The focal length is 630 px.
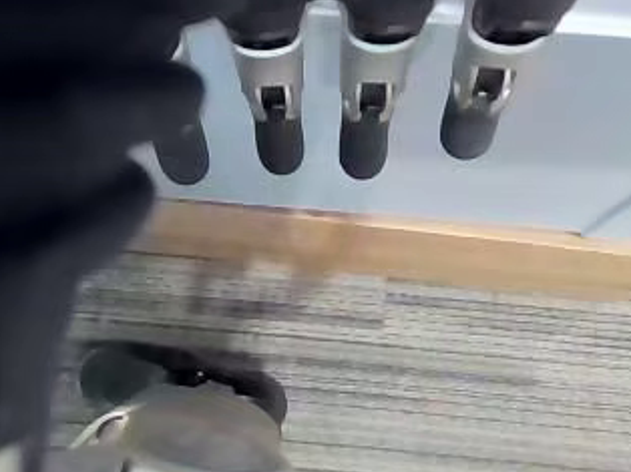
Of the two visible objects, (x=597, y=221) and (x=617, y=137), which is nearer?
(x=617, y=137)

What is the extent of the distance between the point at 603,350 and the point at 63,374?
50.8cm

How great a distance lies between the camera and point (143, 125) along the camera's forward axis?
72 millimetres

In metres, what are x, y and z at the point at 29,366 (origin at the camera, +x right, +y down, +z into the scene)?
(-0.033, 0.015, 0.072)

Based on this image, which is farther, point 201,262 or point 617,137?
point 201,262

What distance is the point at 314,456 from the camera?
587 mm

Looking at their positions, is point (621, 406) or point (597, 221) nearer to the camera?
point (597, 221)

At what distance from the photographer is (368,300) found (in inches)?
24.69

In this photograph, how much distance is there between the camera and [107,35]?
0.062 meters

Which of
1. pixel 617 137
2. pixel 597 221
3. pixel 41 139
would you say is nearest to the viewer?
pixel 41 139

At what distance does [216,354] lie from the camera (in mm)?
600

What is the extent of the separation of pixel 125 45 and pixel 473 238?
1.442 ft

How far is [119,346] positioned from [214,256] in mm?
121

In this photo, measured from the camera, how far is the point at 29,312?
0.222ft

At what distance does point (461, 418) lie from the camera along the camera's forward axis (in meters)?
0.611

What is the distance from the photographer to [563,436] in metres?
0.617

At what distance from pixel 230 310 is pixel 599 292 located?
13.64 inches

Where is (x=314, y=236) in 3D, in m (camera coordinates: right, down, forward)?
(-0.001, 0.000, 0.519)

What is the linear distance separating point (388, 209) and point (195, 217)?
0.525 ft

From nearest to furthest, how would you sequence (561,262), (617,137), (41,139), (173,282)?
(41,139) < (617,137) < (561,262) < (173,282)

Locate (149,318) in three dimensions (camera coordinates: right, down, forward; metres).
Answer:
(-0.159, 0.078, 0.600)

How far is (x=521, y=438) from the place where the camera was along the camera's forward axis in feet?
2.009

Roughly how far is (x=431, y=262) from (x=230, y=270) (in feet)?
0.632
